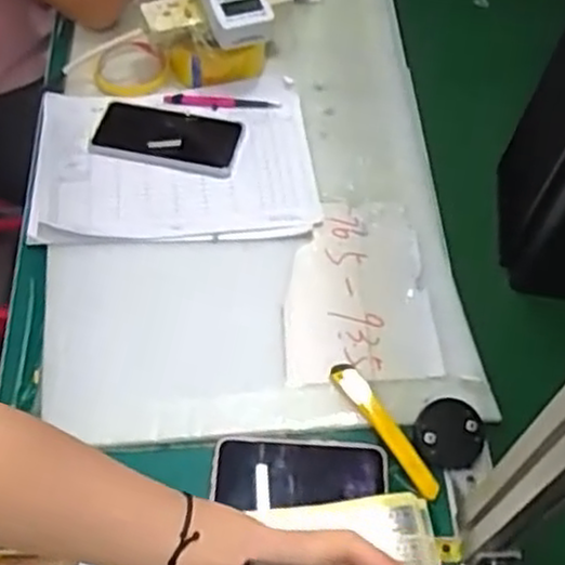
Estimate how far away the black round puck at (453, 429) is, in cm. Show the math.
Opposite edges: (412, 435), (485, 436)
Physical size across the view ≈ 6.4 cm
Size in pixels = sqrt((485 - 412)^2 + (436 - 435)^2) = 73 px
Focal length ≈ 790 px
Depth = focal length * physical size / size in pixels = 790 * 6.4 / 73 = 69.3 cm
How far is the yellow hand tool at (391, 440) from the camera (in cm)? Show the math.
Opposite edges: (336, 365), (438, 494)
Physical size across the view ≈ 14.6 cm
Size in pixels = sqrt((438 - 336)^2 + (494 - 365)^2) = 164 px
Depth = focal length * physical size / size in pixels = 790 * 14.6 / 164 = 70.3 cm
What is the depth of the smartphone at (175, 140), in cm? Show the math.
Opposite edges: (98, 124), (236, 151)
Physical size across the view ≈ 15.7 cm
Size in pixels = sqrt((236 - 98)^2 + (151 - 124)^2) = 141 px
Depth = focal length * physical size / size in pixels = 790 * 15.7 / 141 = 88.0 cm
